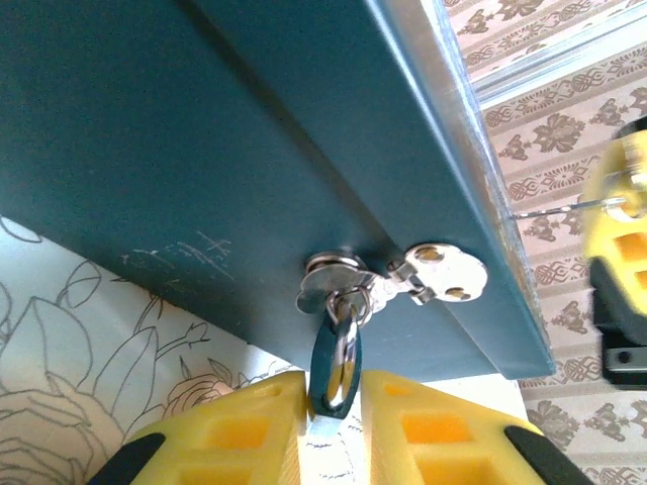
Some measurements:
- depth at pixel column 154, row 246 (cm): 7.5
- pixel column 67, row 220 → pixel column 376, row 377 length (cm): 6.7
- Euclidean distance pixel column 161, row 286 to pixel column 495, row 44 (cm): 67.1
- which nearer pixel column 143, row 258 vs pixel column 582, row 171: pixel column 143, row 258
